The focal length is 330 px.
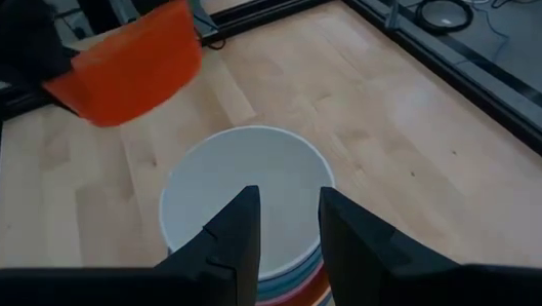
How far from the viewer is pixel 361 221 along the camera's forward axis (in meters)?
0.080

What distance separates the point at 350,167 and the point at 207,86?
0.296m

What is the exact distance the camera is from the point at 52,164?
0.520 metres

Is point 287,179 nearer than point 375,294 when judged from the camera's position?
No

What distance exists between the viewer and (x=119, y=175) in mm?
497

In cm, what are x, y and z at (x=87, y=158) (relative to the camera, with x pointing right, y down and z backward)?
(-29.6, 0.9, -52.2)

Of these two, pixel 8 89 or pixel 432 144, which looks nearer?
pixel 432 144

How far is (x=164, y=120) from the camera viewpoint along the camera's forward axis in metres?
0.559

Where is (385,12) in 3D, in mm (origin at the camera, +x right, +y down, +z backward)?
(225, -276, -661)

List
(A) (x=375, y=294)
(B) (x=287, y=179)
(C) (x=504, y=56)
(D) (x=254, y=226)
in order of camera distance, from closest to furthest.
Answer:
(A) (x=375, y=294)
(D) (x=254, y=226)
(B) (x=287, y=179)
(C) (x=504, y=56)

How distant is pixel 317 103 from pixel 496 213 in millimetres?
284

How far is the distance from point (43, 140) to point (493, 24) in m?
2.112

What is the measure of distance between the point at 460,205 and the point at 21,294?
0.474m

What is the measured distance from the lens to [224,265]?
61 millimetres

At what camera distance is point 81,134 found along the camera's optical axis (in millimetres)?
556

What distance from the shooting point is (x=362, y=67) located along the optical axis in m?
0.596

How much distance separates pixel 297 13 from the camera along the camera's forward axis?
0.715m

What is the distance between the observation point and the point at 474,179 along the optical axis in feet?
1.466

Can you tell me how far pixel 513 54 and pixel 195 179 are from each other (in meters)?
1.891

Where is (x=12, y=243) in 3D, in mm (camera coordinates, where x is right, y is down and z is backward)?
(-357, 125, -441)

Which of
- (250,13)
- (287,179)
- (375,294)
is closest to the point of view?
(375,294)

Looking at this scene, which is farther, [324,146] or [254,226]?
[324,146]

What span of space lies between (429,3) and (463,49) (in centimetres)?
41.9
